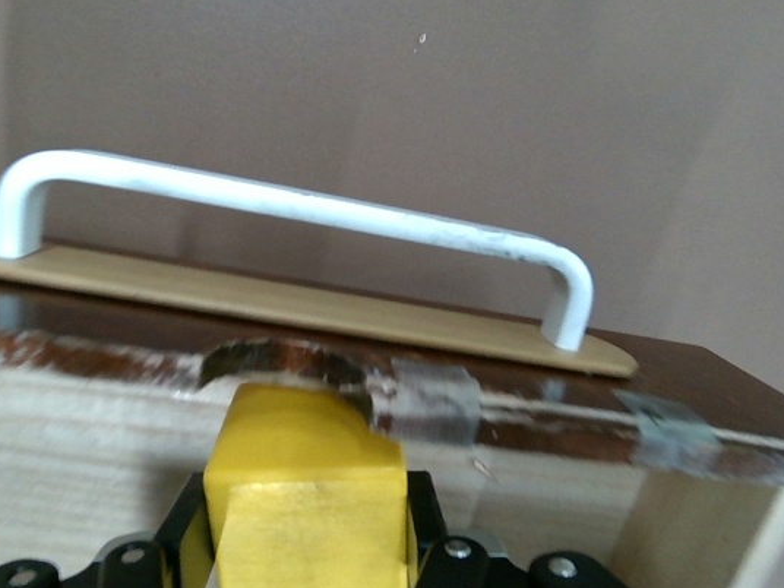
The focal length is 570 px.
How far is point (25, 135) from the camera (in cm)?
27.3
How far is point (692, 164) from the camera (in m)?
0.305
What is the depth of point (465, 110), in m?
0.286
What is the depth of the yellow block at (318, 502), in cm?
14.0
